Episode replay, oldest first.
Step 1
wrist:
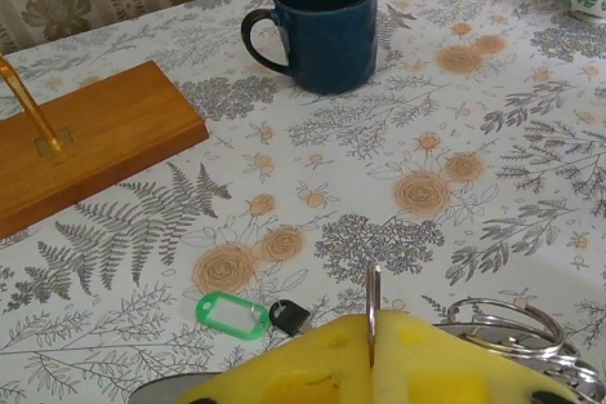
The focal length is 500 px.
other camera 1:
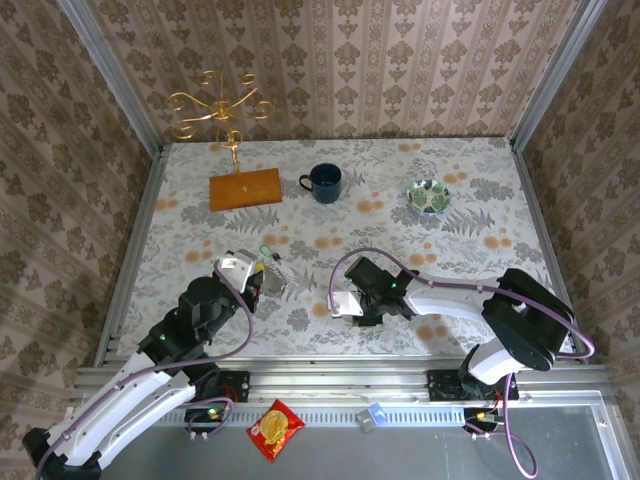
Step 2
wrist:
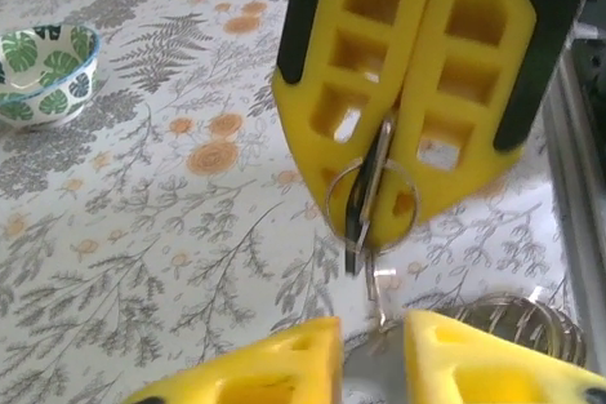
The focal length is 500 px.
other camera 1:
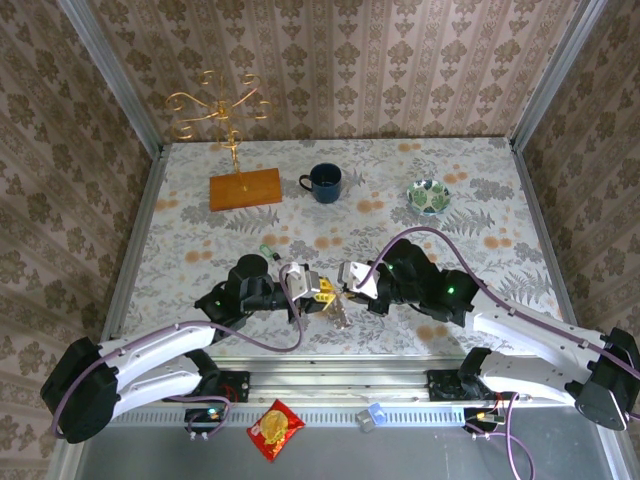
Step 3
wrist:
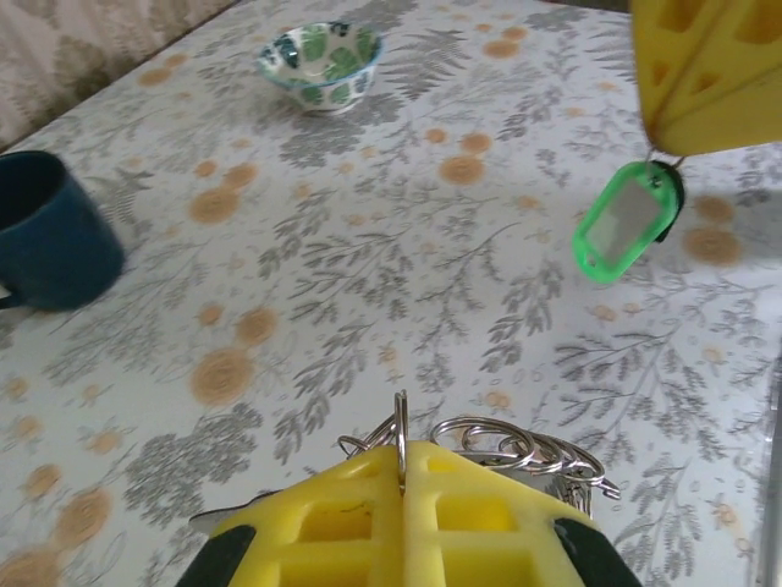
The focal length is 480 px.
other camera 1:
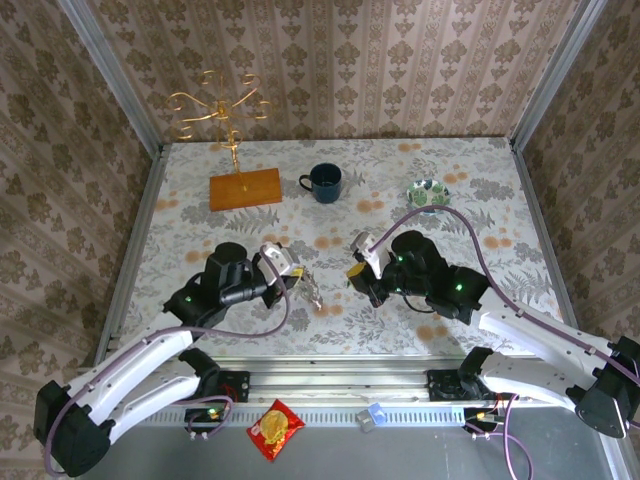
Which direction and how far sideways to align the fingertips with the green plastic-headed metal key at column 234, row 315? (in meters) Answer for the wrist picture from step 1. left by 0.081 m
